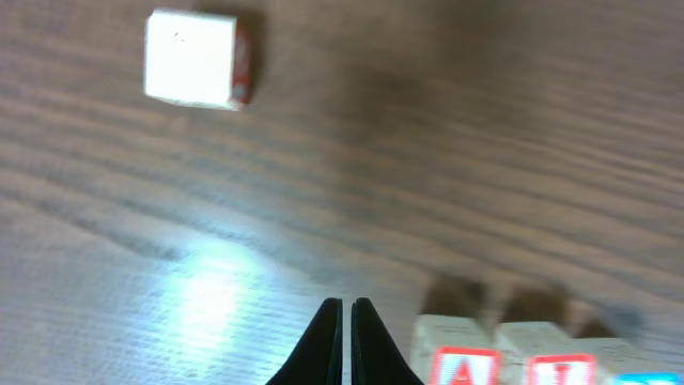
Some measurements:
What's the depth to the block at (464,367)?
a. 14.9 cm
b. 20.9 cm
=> a
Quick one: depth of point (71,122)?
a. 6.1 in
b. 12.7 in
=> a
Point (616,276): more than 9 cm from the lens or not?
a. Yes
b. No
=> a
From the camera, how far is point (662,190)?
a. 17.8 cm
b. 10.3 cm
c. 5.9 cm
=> a
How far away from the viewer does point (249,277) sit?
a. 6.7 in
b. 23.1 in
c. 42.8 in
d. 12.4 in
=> a
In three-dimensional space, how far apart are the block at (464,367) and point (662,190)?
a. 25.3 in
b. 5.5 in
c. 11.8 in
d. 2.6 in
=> b
